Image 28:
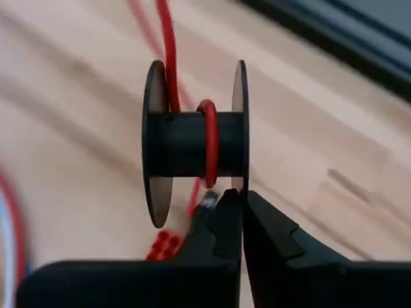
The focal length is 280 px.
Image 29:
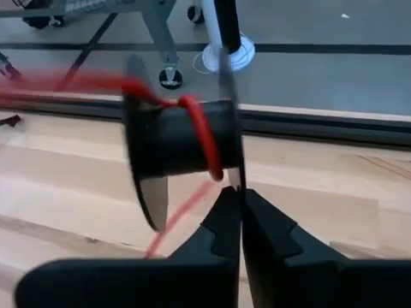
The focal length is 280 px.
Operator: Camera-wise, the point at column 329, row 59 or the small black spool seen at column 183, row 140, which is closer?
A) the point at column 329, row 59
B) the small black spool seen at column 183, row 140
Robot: B) the small black spool seen at column 183, row 140
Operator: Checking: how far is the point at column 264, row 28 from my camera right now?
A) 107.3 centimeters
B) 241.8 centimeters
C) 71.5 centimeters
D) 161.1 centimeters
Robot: D) 161.1 centimeters
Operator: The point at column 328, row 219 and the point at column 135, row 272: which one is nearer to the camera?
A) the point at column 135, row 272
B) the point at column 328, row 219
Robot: A) the point at column 135, row 272
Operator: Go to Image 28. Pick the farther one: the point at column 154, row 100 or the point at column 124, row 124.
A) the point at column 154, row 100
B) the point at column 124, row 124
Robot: B) the point at column 124, row 124
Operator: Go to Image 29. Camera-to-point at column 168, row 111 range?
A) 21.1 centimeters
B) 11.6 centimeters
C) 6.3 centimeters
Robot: B) 11.6 centimeters
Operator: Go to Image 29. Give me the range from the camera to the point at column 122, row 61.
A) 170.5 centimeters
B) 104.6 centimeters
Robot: A) 170.5 centimeters
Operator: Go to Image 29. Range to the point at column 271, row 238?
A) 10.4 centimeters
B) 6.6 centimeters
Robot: B) 6.6 centimeters
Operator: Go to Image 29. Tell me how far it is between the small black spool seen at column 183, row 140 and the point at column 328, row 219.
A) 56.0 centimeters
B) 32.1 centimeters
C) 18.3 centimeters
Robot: C) 18.3 centimeters
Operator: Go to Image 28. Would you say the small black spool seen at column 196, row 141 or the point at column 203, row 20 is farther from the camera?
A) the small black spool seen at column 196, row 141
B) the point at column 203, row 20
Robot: B) the point at column 203, row 20
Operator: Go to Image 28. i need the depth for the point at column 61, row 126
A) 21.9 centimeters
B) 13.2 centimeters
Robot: A) 21.9 centimeters
